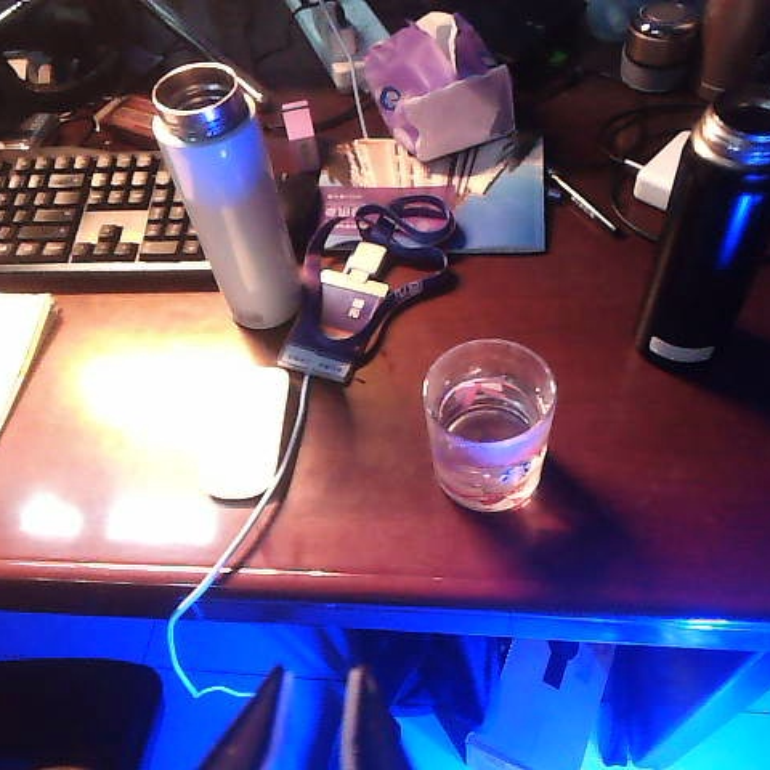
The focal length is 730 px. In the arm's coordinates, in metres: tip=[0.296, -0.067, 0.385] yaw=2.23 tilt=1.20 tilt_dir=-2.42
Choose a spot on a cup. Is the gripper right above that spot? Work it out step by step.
Cup: pixel (490, 421)
Going straight down, the gripper lands: below the picture
Error right in the picture ≈ 0.030 m
Error up in the picture ≈ 0.250 m
Picture right, in the arm's axes = (cos(yaw), sin(yaw)) = (cos(2.23), sin(2.23)) = (-0.612, 0.790)
Picture up, in the arm's axes = (-sin(yaw), cos(yaw)) = (-0.790, -0.612)
Move = error right · picture right + error up · picture up = 0.030 · (-0.612, 0.790) + 0.250 · (-0.790, -0.612) = (-0.216, -0.129) m
Target = tip + move = (0.296, -0.067) + (-0.216, -0.129) = (0.080, -0.196) m
Distance to move = √((-0.216)² + (-0.129)²) = 0.252 m
Lined up (within 0.02 m)? 0.252 ≥ 0.02, so no
